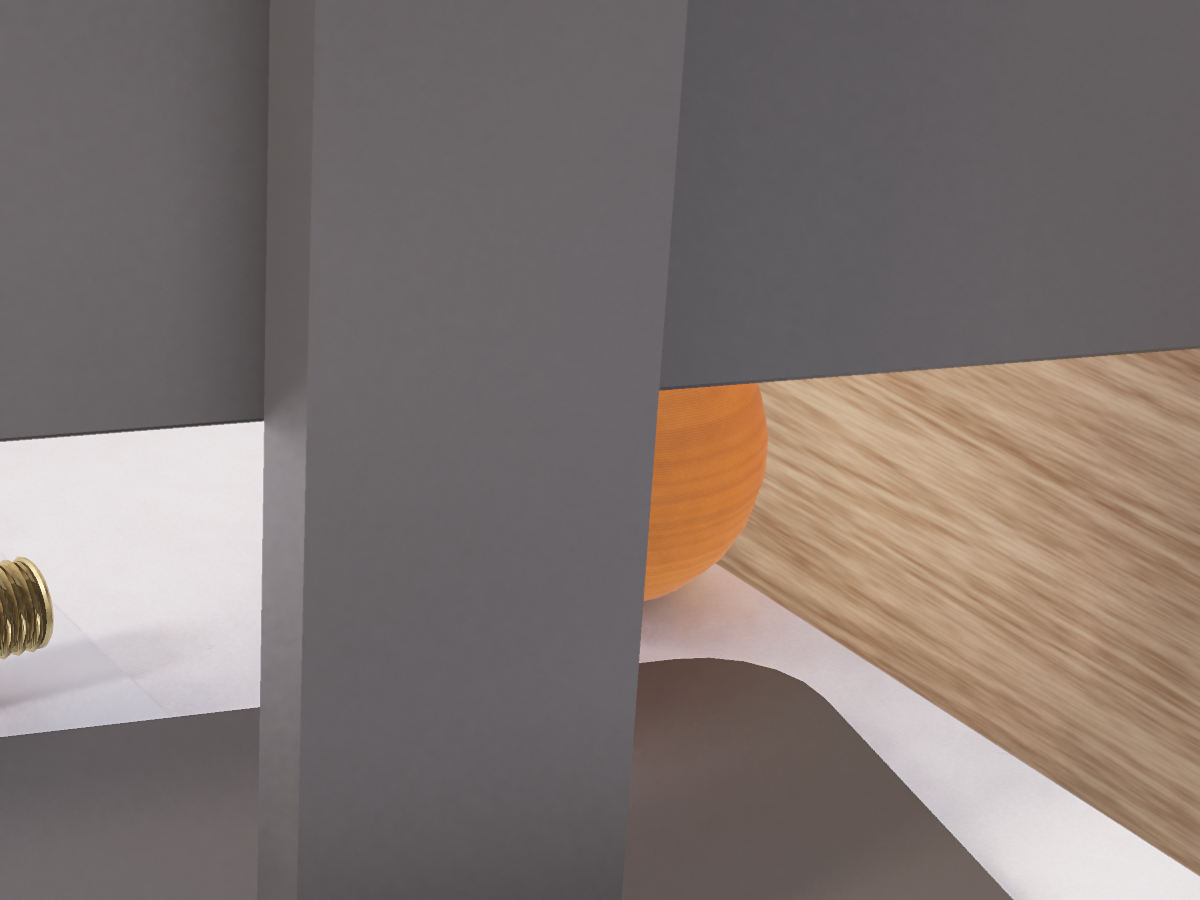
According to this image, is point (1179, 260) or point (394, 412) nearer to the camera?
point (394, 412)

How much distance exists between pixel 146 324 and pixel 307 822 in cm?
8.1

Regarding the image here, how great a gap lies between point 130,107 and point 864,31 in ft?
0.386

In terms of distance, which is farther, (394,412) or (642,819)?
(642,819)

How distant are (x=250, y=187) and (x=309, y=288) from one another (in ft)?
0.090

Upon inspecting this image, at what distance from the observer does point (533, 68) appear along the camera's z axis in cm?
37.8

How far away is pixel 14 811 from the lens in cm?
48.9

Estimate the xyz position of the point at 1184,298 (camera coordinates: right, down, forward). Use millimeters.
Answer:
(102, -26, 467)

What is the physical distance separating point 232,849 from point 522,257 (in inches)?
5.79

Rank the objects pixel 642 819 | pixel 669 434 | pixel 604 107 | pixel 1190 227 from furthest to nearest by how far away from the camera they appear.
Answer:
pixel 669 434, pixel 642 819, pixel 1190 227, pixel 604 107

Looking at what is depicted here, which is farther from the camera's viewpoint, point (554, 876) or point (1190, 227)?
point (1190, 227)

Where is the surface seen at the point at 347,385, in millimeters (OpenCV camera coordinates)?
(-37, -9, 387)

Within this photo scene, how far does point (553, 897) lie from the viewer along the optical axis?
43.4 centimetres

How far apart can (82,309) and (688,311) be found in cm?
9.8

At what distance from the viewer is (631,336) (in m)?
0.400

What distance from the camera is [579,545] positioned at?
41.1 centimetres

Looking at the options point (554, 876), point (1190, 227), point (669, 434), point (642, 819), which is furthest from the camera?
point (669, 434)

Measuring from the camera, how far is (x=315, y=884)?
41.7 cm

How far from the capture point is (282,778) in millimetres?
419

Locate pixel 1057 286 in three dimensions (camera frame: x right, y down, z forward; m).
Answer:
(0.078, -0.028, 0.456)

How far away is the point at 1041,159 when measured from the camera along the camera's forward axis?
44.6 centimetres

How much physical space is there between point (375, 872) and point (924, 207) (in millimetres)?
140

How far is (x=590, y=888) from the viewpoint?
436 millimetres
